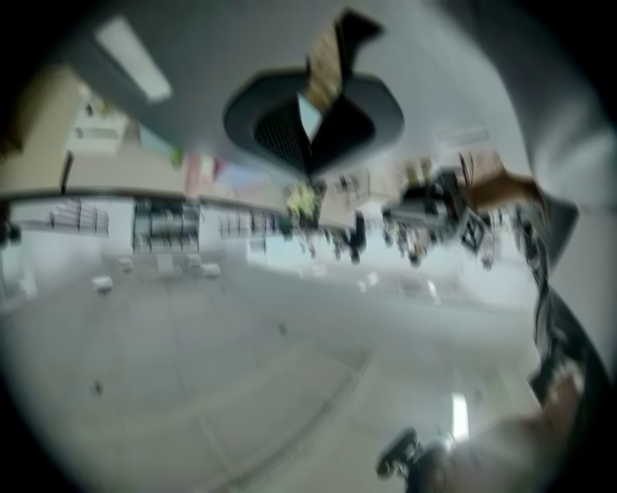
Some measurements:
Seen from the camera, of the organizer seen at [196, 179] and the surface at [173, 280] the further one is the surface at [173, 280].
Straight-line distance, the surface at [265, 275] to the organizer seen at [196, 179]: 3.78 metres.
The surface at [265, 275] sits 4.02 metres from the camera.
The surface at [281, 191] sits 1.37 metres from the camera.
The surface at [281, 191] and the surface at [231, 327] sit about 3.31 metres from each other.
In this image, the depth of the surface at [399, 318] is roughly 2.23 metres.
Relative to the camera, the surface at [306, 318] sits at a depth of 3.21 metres.
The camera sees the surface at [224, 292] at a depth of 4.40 metres.
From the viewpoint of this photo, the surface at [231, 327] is 3.02 metres away.
